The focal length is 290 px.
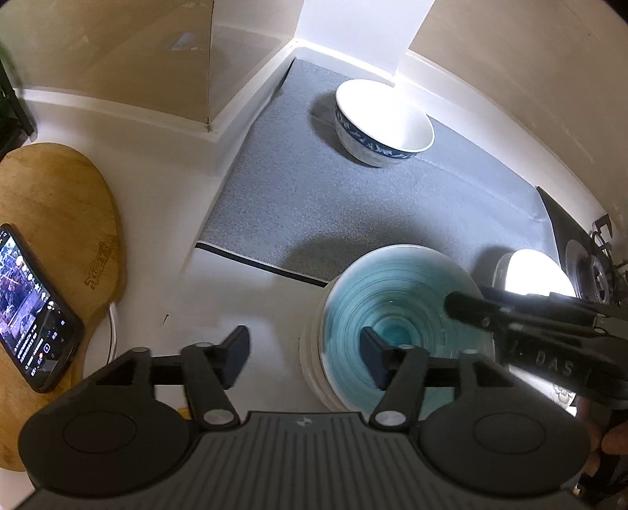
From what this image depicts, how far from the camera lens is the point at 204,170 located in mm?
259

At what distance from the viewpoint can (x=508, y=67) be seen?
0.34m

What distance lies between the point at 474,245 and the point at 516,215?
142 mm

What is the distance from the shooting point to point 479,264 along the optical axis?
0.31 metres

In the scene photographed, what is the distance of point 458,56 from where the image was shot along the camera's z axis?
14.55 inches

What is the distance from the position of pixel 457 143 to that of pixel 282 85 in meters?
0.27

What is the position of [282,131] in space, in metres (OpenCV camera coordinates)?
(-0.025, -0.141, 0.297)

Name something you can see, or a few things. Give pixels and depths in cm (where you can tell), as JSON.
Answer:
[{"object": "mat", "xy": [314, 204], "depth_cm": 27.9}, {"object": "teal bowl", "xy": [393, 298], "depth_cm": 18.8}, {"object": "board", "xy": [51, 204]}, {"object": "blue-white bowl", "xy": [383, 125], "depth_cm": 32.3}]

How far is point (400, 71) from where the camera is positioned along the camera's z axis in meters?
0.43

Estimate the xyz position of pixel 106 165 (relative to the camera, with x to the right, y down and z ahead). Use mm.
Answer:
(-210, -101, 244)

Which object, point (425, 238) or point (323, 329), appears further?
point (425, 238)

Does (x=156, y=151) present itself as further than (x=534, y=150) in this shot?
No

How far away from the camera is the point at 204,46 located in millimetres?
151

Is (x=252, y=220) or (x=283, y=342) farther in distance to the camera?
(x=252, y=220)

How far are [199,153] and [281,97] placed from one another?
0.13m

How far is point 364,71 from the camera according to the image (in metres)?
0.33

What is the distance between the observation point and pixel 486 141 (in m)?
0.43

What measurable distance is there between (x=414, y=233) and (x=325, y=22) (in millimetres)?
294
